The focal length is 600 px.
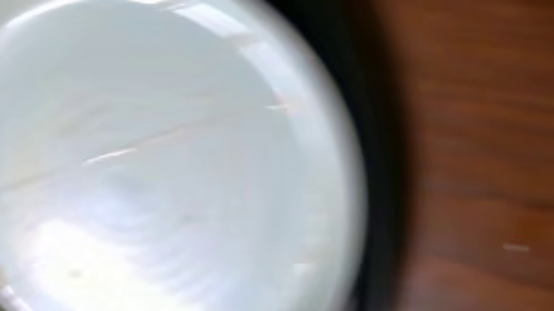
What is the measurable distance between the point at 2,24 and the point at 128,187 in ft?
0.303

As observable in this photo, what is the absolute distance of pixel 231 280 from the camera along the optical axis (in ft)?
0.836

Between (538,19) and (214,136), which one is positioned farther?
(214,136)

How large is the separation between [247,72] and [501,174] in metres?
0.107

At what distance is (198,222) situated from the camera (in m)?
0.256

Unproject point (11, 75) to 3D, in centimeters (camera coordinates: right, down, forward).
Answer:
(-11.9, -3.6, 27.2)

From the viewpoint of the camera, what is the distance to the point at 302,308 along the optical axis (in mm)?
245

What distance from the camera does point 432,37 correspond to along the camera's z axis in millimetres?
223

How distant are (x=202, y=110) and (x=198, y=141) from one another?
0.52 inches

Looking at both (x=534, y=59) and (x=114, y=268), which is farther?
(x=114, y=268)

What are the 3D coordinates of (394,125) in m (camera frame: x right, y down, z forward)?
(0.046, -0.012, 0.231)

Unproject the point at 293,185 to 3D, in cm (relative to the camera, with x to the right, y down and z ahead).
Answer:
(0.7, 1.3, 24.2)

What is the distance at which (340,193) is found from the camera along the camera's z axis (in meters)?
0.236

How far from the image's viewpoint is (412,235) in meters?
0.233

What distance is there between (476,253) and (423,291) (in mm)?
26

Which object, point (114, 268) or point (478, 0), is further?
point (114, 268)

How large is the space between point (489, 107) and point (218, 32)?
0.360ft

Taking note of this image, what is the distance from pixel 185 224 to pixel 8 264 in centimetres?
9.6

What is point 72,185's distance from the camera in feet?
0.884

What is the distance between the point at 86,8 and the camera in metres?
0.253

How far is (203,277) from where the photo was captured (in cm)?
25.8
